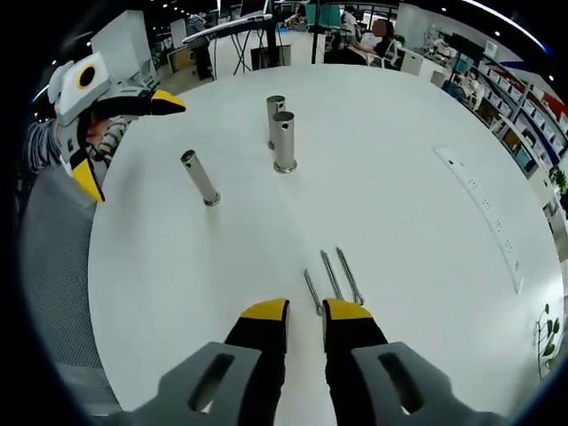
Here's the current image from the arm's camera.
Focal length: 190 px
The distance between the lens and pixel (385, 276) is 14 centimetres.
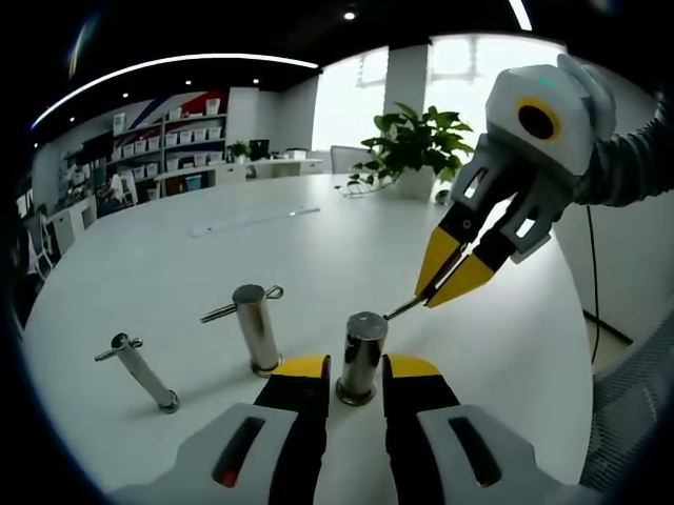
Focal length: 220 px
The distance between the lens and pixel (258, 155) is 317 centimetres.
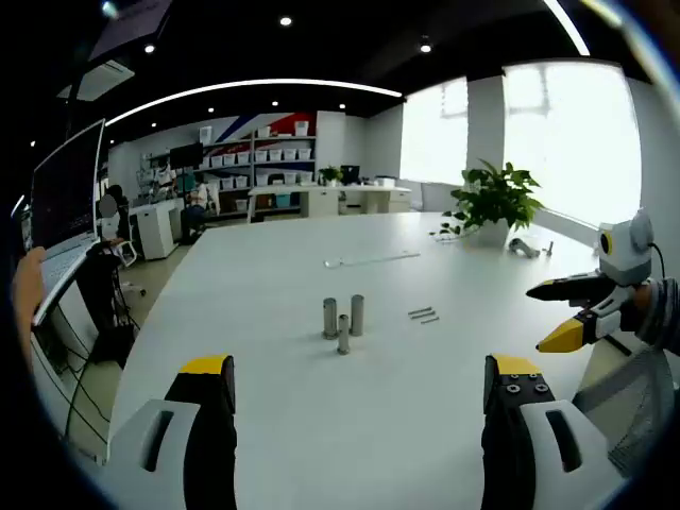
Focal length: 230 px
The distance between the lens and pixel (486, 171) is 76 centimetres.
